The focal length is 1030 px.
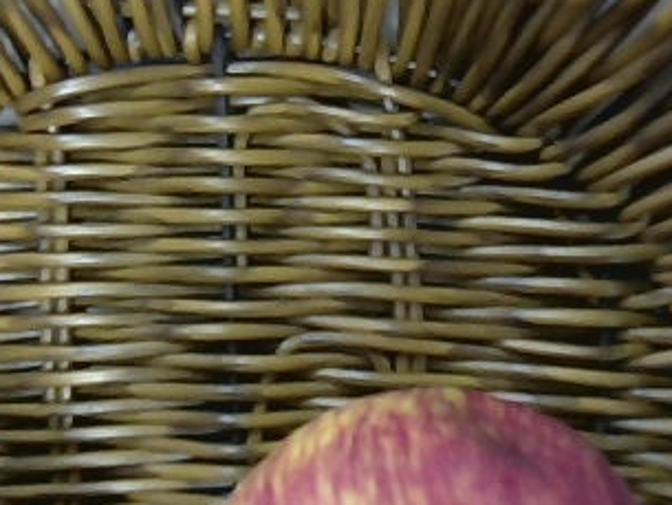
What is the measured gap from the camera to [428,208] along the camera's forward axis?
7.61 inches

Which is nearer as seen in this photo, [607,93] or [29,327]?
[607,93]

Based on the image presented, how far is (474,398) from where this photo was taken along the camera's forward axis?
0.160 m

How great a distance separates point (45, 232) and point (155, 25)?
44 mm

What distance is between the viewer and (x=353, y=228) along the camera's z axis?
0.194 meters

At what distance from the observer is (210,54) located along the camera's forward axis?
0.637ft

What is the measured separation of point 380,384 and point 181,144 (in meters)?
0.059

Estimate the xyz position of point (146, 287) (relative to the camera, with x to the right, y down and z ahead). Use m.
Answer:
(-0.036, 0.007, 0.199)

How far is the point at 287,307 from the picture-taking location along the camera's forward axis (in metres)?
0.197

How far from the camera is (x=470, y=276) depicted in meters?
0.195

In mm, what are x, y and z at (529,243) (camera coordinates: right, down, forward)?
(37, -2, 193)

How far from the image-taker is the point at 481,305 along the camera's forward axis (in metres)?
0.195

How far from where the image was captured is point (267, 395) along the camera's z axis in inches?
7.81

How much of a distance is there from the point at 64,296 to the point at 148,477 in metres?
0.039

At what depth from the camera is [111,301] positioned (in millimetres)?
202

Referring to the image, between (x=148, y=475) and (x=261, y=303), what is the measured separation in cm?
4.2

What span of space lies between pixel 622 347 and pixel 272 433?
7.0cm

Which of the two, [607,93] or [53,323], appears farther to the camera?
[53,323]

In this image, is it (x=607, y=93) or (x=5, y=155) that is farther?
(x=5, y=155)

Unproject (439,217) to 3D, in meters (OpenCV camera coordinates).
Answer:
(0.020, -0.007, 0.196)
